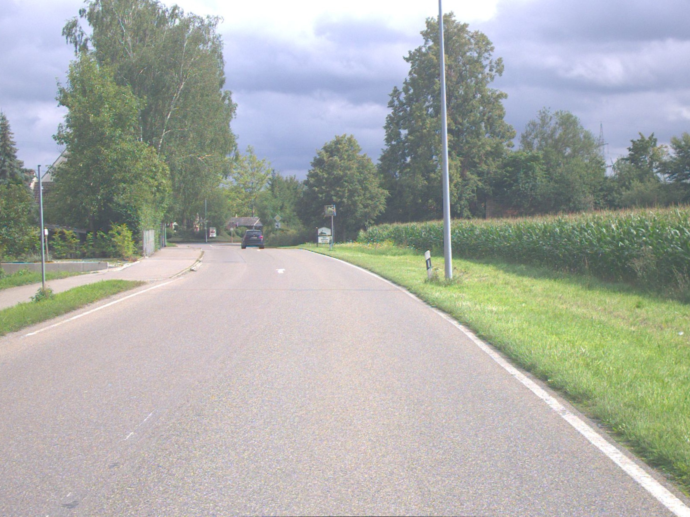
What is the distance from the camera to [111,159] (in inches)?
2763

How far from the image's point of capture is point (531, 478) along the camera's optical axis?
8808mm

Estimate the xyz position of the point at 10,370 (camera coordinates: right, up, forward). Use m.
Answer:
(-3.66, -1.22, 16.21)

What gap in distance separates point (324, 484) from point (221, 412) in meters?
3.47

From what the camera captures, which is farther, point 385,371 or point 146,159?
point 146,159

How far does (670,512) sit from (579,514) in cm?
47

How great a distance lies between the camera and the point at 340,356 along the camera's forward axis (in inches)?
676

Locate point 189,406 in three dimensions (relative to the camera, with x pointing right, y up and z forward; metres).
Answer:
(-1.30, -1.23, 12.34)

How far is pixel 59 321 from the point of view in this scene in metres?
24.5

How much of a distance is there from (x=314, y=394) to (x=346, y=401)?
0.64 metres

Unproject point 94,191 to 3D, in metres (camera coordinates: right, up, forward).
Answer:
(-11.85, 3.13, 69.98)

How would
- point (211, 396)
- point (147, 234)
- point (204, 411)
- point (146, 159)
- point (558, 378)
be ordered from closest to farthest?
point (204, 411) → point (211, 396) → point (558, 378) → point (147, 234) → point (146, 159)

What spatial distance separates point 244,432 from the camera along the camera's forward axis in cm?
1080

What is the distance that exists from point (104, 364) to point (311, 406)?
4.73m

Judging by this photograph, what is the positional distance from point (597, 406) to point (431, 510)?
478 centimetres

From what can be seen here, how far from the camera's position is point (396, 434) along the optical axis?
10602mm

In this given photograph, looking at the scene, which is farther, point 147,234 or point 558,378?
point 147,234

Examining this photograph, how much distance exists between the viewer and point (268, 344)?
18948mm

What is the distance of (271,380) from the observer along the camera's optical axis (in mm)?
14393

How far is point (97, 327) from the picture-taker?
23.0 metres

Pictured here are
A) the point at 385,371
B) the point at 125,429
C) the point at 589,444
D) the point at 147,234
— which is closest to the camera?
the point at 589,444

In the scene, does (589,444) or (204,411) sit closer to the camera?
(589,444)

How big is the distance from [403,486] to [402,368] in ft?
23.7
